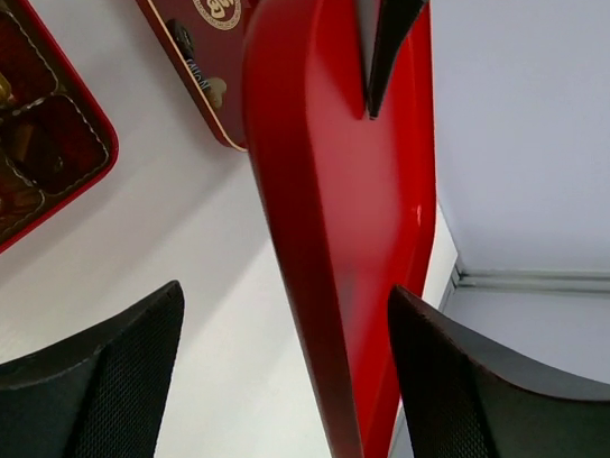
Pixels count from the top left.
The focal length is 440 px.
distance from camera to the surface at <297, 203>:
0.09 m
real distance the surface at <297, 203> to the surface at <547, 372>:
0.05 m
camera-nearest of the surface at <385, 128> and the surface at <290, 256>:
the surface at <290, 256>
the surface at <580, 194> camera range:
0.63 m
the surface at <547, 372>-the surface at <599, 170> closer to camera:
the surface at <547, 372>
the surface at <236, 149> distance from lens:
0.38 m
